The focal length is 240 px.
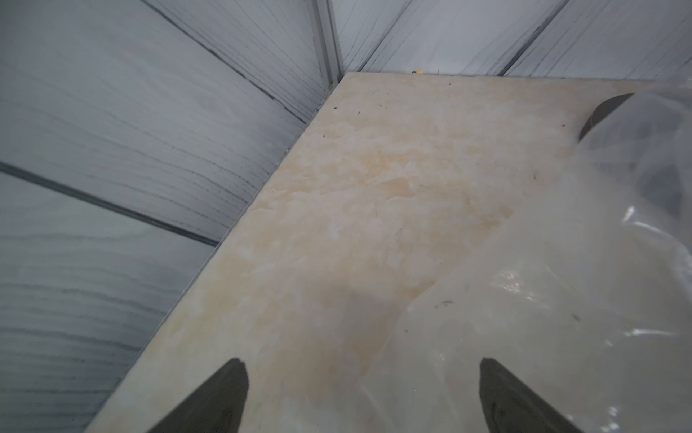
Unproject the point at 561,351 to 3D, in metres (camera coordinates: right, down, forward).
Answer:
(0.130, 0.071, 0.151)

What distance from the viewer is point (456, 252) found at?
0.197 meters

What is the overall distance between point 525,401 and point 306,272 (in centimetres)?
16.2

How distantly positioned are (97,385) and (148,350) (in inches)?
3.29

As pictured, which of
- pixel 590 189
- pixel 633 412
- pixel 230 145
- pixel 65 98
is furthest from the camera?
pixel 230 145

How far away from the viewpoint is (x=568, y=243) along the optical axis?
18.8cm

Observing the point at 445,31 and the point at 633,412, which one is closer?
the point at 633,412

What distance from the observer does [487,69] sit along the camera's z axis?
0.338 metres

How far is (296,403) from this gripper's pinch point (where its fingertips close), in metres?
0.087

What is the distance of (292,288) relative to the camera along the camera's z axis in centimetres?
19.8

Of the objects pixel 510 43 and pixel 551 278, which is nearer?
pixel 551 278

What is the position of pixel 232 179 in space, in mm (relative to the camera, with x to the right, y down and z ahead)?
(-148, -57, 293)

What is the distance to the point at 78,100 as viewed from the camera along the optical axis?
17.1 cm

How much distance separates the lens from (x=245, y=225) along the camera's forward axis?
240mm

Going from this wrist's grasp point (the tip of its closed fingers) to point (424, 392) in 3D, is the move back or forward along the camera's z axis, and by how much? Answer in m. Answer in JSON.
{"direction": "forward", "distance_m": 0.054}

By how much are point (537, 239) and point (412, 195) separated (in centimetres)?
10.6

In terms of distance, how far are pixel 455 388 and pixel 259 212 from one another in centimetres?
21.6

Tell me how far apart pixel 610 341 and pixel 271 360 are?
220 mm

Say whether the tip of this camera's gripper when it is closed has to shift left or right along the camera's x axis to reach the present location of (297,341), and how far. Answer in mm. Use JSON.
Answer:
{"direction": "left", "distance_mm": 41}

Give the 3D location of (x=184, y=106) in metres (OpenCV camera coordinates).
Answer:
(-0.164, -0.111, 0.233)

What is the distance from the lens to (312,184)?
0.855ft

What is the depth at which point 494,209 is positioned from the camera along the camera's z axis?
0.215 meters

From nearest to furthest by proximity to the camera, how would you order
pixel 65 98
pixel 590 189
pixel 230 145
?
pixel 65 98, pixel 590 189, pixel 230 145

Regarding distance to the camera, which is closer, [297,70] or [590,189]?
[590,189]

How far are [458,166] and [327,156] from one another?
0.143 metres

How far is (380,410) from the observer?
0.147m

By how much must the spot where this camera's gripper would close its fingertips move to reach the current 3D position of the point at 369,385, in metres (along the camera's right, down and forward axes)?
(0.009, 0.042, 0.060)
